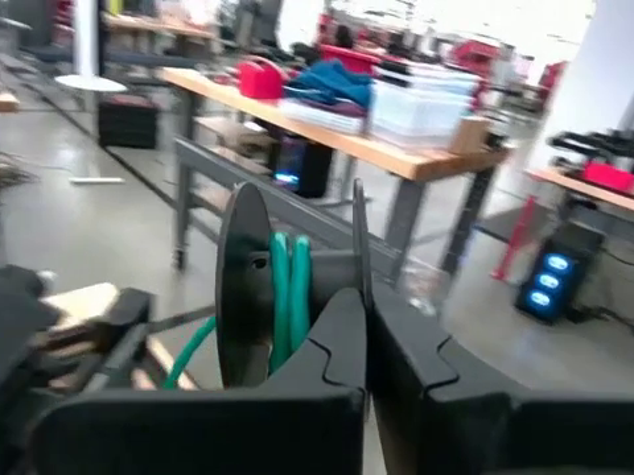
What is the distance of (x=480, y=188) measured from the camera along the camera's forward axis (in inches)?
66.18

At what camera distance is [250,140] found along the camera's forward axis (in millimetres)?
1915

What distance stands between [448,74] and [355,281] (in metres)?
1.152

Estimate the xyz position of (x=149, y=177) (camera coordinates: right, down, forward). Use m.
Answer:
(-1.342, -0.484, 3.430)

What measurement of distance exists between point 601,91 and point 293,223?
142.75 inches

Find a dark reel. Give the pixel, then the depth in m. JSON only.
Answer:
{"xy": [245, 290], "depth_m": 0.120}

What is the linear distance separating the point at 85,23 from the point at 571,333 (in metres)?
3.631

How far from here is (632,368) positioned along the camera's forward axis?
215.9 cm

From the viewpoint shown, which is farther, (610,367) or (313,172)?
(313,172)

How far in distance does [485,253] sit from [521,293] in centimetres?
72.0

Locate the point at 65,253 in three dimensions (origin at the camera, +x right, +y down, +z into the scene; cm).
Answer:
(-133.9, 8.7, 227.0)

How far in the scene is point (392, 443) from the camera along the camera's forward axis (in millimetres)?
80

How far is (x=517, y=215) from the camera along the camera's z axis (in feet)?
12.964

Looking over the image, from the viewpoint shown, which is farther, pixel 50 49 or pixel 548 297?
pixel 50 49

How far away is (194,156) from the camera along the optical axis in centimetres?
191.1

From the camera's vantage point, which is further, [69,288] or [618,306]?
[618,306]

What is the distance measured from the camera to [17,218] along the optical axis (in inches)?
98.89

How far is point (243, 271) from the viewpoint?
0.395 feet
